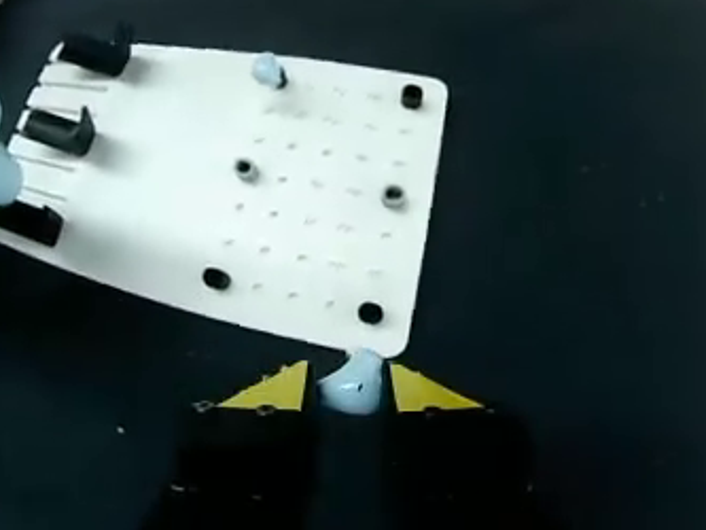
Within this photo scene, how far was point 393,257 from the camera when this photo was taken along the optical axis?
0.742ft

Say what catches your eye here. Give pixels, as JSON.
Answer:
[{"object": "small light blue earbud", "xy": [350, 380]}]

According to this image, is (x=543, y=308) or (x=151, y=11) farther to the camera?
(x=151, y=11)

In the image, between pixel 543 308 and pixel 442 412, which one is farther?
pixel 543 308

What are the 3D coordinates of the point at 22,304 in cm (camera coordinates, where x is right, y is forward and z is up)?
(-21.9, 24.0, -3.5)

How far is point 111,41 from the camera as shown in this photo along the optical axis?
0.894 feet

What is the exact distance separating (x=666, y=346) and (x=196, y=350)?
27.0 centimetres

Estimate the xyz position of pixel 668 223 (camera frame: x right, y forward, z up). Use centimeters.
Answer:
(19.7, 22.9, 1.8)

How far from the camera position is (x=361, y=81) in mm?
244

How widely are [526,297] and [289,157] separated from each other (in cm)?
15.0

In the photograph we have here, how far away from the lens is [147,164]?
24.2 cm

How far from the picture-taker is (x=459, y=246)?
0.768 ft

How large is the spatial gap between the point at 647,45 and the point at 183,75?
1.099 feet

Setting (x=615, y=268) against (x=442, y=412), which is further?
(x=615, y=268)

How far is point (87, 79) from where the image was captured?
10.09 inches

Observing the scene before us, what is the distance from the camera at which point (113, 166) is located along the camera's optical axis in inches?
9.57

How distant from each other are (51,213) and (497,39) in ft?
0.992

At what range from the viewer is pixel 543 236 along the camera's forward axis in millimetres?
233
